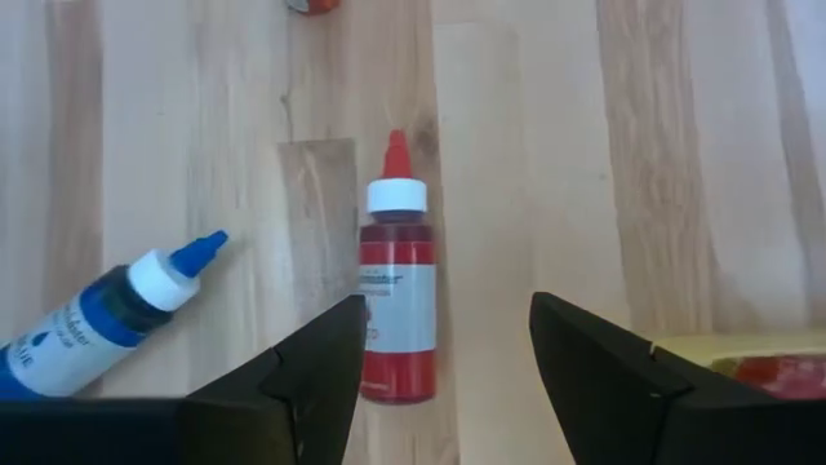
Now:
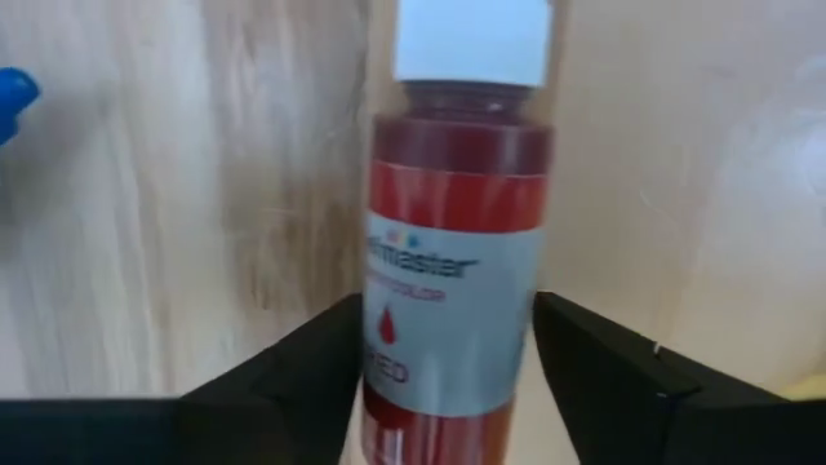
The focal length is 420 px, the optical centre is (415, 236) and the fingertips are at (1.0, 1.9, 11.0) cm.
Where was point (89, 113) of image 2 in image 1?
[237, 248]
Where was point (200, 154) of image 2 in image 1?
[284, 262]
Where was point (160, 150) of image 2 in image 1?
[266, 261]
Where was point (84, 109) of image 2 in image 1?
[237, 246]
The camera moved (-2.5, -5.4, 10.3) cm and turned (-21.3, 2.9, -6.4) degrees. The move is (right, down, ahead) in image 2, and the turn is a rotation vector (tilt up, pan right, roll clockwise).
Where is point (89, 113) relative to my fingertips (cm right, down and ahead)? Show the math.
In image 1: (237, 248)
Lens distortion: small
Corrected for the turn = (237, 248) rotated by (21.3, -2.9, 6.4) degrees = (206, 60)
Disparity in x = 206 - 89 = 117 px
Pixels from centre = 206 - 415 = -209 px
Depth = (focal length * move right - pixels from centre * move ahead) / disparity = (420 * (-2.5) - (-209) * 10.3) / 117 = (-1050 - (-2152.7)) / 117 = 1102.7 / 117 = 9.4 cm
Right of the camera = (x - centre x) * depth / focal length = (89 - 415) * 9.4 / 420 = -7.3 cm
Down from the camera = (y - centre y) * depth / focal length = (113 - 236) * 9.4 / 420 = -2.8 cm
Offset = (right, down, depth) - fingertips = (-7.3, -2.8, 9.4) - (1.0, 1.9, 11.0) = (-8.3, -4.7, -1.6) cm
Between the fingers? no
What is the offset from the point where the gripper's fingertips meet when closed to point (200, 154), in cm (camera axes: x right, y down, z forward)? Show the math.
In image 1: (284, 262)
Lens distortion: small
Corrected for the turn = (284, 262) rotated by (21.3, -2.9, 6.4) degrees = (259, 83)
Disparity in y = 83 - 154 = -71 px
Pixels from centre = 83 - 236 = -153 px
Depth = (focal length * move down - pixels from centre * move ahead) / disparity = (420 * (-5.4) - (-153) * 10.3) / (-71) = (-2268 - (-1575.9)) / (-71) = -692.1 / (-71) = 9.7 cm
Right of the camera = (x - centre x) * depth / focal length = (200 - 415) * 9.7 / 420 = -5.0 cm
Down from the camera = (y - centre y) * depth / focal length = (154 - 236) * 9.7 / 420 = -1.9 cm
Offset = (right, down, depth) - fingertips = (-5.0, -1.9, 9.7) - (1.0, 1.9, 11.0) = (-6.0, -3.8, -1.3) cm
Between the fingers? no
